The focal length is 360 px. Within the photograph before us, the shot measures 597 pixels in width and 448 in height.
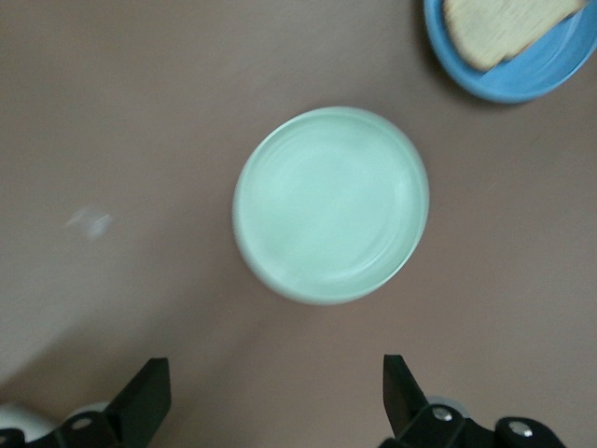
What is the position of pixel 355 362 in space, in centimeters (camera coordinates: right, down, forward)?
(6.7, 16.6, 44.6)

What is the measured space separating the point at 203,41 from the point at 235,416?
420mm

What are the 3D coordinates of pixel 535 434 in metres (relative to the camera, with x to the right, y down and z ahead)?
(0.060, 0.053, 0.092)

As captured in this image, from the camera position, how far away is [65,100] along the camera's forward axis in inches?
13.27

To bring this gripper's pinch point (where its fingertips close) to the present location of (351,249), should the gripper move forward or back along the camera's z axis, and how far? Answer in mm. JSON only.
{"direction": "forward", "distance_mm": 238}

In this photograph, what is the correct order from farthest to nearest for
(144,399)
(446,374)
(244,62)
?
1. (446,374)
2. (244,62)
3. (144,399)

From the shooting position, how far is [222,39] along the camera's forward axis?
344 mm

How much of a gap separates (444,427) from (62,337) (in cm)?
42.0

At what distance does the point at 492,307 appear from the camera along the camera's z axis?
1.493ft

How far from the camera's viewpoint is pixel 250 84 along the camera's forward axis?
0.357 m

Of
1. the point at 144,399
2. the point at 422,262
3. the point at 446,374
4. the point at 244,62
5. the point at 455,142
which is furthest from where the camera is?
the point at 446,374

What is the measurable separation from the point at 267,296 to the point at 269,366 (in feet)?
0.295

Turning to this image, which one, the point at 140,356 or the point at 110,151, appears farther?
the point at 140,356

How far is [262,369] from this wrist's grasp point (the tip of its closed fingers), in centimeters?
28.8

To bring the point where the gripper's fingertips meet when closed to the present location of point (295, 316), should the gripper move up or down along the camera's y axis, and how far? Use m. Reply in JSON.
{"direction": "down", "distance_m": 0.041}

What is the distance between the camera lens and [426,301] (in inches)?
17.32

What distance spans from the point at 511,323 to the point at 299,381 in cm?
28.3

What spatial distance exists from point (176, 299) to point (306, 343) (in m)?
0.158

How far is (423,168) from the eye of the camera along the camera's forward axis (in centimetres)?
38.6

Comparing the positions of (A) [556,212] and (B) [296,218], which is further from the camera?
(A) [556,212]

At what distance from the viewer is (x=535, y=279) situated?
45.4cm

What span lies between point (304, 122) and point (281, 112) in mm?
29

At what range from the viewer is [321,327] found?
0.428 m

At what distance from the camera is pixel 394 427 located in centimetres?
13.1

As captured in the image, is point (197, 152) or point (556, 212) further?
point (556, 212)

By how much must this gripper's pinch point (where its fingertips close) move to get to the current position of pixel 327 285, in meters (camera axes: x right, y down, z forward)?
(0.040, 0.001, 0.238)

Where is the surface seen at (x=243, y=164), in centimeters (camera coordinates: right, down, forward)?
(-5.9, -6.5, 37.3)
